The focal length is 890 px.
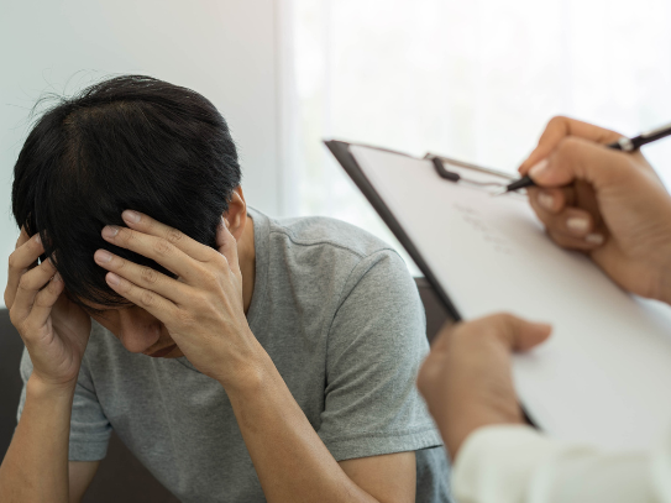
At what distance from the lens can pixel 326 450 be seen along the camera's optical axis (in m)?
0.84

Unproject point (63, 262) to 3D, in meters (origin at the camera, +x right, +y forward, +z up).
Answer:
(-0.27, 0.86, -0.01)

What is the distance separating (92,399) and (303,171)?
63.7 inches

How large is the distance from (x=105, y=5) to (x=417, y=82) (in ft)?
3.06

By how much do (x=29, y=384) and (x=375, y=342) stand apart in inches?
15.7

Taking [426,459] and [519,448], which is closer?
[519,448]

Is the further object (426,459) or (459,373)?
(426,459)

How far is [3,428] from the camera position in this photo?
1559mm

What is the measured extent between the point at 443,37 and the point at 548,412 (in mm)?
2194

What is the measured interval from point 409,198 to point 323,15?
86.2 inches

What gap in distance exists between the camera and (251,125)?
2660 millimetres

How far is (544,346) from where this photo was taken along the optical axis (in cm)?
41

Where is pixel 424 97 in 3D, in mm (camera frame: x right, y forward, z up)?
(241, 2495, 421)

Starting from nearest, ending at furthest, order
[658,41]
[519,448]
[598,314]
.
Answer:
[519,448] → [598,314] → [658,41]

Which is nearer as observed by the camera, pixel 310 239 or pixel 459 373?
pixel 459 373

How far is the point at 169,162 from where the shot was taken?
830 mm

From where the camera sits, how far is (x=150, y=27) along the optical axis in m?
2.63

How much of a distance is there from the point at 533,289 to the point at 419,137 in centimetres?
207

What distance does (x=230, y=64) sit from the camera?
2.68 meters

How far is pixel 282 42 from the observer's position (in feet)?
8.82

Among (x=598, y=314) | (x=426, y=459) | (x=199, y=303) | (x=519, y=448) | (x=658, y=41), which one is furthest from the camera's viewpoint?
(x=658, y=41)

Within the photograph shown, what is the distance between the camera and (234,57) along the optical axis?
269 cm

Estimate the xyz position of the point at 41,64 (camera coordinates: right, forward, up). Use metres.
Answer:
(-0.84, 2.51, 0.53)
